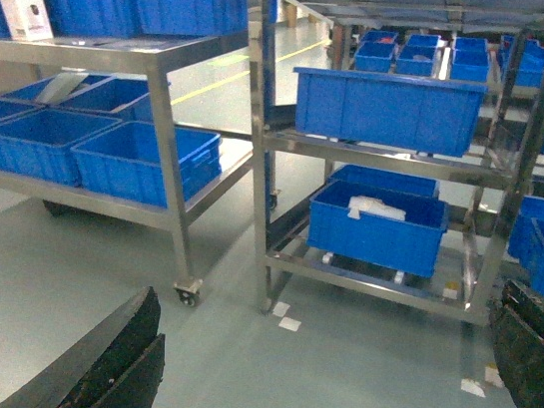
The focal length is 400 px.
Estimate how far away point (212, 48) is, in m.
1.279
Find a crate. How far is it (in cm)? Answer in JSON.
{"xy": [406, 245], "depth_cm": 124.0}
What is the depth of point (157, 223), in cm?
134.4
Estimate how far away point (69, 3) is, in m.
1.376
